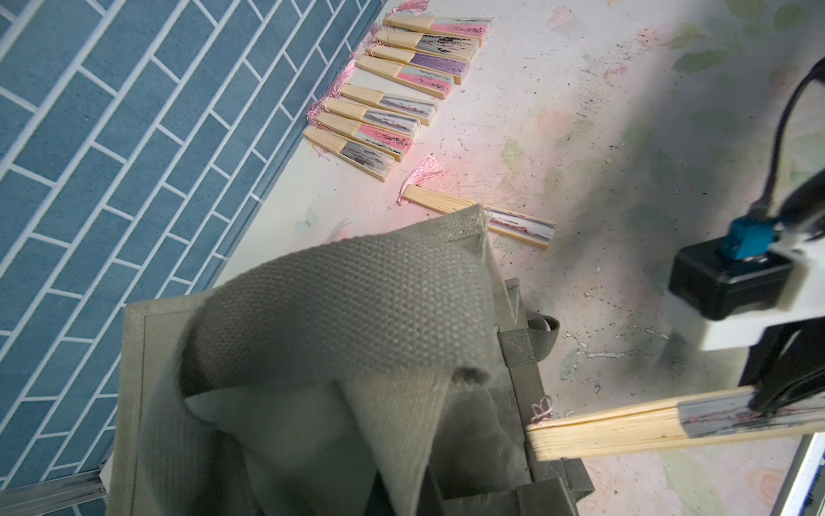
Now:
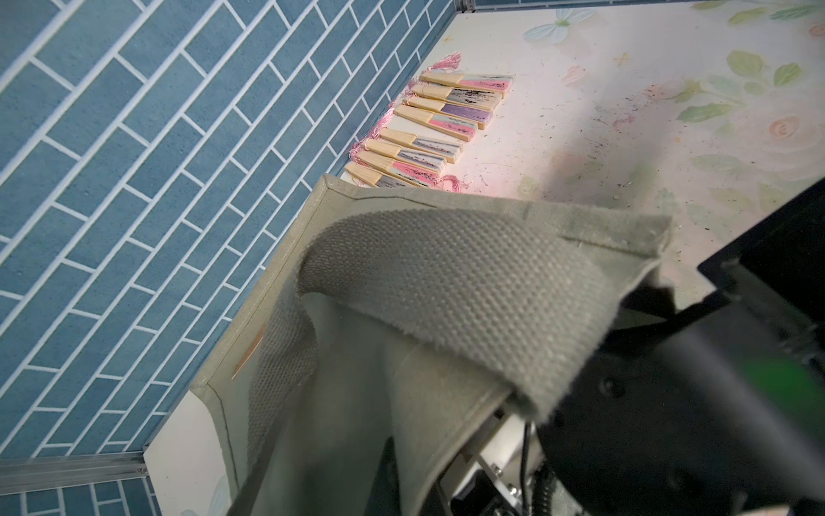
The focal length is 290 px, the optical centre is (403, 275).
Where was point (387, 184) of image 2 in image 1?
[354, 152]
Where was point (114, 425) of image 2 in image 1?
[57, 449]
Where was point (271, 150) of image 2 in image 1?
[209, 113]
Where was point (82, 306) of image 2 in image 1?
out of view
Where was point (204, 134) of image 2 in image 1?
[114, 95]
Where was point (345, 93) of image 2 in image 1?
[296, 41]
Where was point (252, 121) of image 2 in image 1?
[179, 77]
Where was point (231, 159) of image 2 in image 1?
[158, 126]
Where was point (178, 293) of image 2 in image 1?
[114, 294]
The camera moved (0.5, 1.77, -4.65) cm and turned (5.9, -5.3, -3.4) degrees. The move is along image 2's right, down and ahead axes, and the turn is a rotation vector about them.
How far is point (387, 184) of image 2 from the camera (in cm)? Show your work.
Match in image 1: (354, 152)
Lens distortion: small
Without the rotation = (354, 152) rotated by (-5.9, 5.3, 3.4) degrees = (389, 185)
Shift in x = 389 - 387 = 2 px, too small to triangulate
Estimated depth: about 54.4 cm
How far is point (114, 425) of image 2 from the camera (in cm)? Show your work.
Match in image 1: (57, 449)
Lens distortion: small, but non-square pixels can throw off triangulation
Estimated depth: about 53.6 cm
